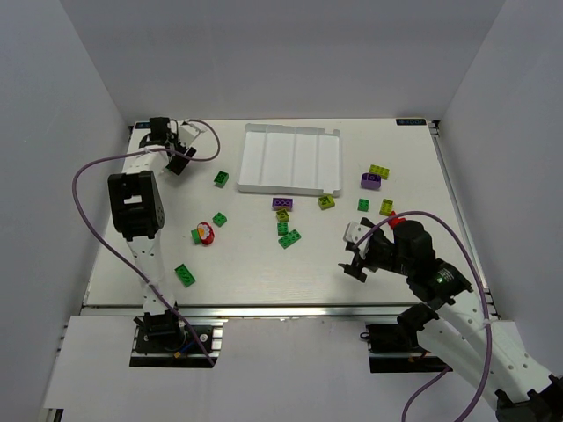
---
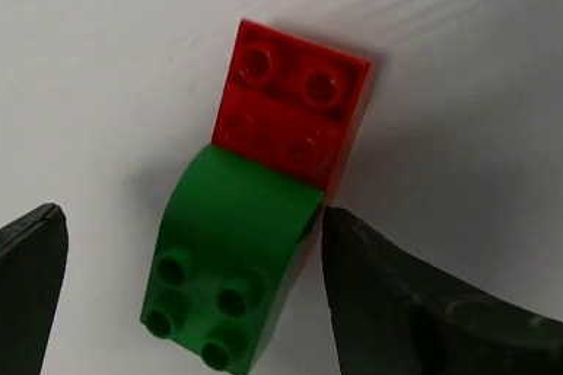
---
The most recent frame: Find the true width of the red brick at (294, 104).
3.2 cm
